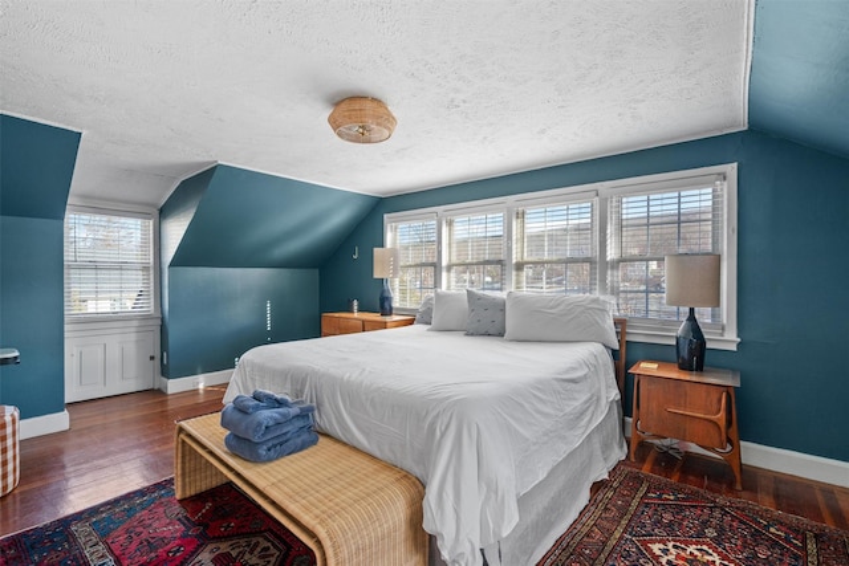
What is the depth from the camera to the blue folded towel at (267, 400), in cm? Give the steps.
Edge pixels: (234, 407), (312, 405)
Real size across the line of sight ~ 37.8 cm
Apparent size = sqrt((312 - 234)**2 + (407 - 405)**2) = 78 px
Focal length ~ 400 px
Depth = focal length * real size / apparent size = 400 * 37.8 / 78 = 193.8 cm
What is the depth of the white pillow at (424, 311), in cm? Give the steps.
Edge pixels: (428, 294), (426, 325)
Real size across the line of sight ~ 30.6 cm
Apparent size = sqrt((428 - 426)**2 + (325 - 294)**2) = 31 px
Depth = focal length * real size / apparent size = 400 * 30.6 / 31 = 394.8 cm
